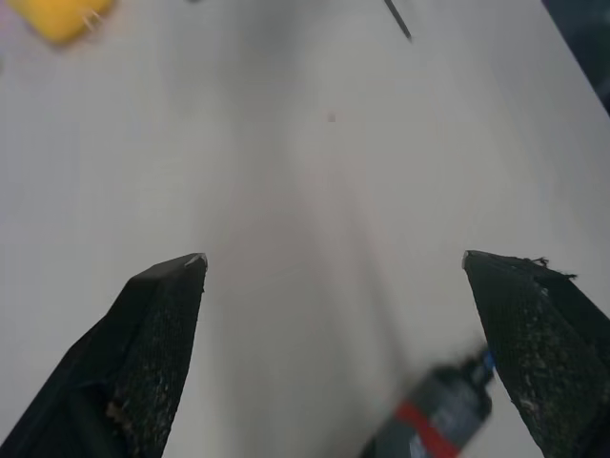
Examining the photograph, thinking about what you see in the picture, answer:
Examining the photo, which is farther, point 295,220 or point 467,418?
point 295,220

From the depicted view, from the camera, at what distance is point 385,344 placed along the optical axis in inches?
8.46

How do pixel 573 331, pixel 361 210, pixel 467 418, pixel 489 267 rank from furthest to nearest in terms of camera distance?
pixel 361 210 > pixel 467 418 > pixel 489 267 > pixel 573 331

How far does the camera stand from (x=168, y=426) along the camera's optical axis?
0.245 ft

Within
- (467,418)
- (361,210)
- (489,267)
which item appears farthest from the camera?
(361,210)

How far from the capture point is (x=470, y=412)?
17.3 cm

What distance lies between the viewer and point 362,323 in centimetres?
22.1

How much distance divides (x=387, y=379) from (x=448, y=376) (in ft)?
0.128

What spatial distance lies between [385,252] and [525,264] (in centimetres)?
14.9

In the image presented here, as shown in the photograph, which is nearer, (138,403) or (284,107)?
(138,403)

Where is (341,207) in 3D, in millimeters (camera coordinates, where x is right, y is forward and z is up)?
(25, 246, 16)

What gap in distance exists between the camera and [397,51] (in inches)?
10.76

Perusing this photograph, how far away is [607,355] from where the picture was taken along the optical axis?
5.8 centimetres

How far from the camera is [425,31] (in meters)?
0.274

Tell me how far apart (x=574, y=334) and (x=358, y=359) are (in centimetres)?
16.4

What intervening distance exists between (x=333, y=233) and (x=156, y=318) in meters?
0.180

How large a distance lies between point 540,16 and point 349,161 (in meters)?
0.171

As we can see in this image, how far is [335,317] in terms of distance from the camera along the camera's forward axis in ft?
0.741

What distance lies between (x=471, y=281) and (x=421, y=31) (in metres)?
0.241

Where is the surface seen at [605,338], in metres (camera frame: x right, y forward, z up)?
(0.049, 0.061, -0.017)

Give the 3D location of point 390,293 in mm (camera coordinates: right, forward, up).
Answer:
(51, 223, -37)

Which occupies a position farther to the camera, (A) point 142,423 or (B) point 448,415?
(B) point 448,415

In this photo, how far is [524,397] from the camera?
0.077m
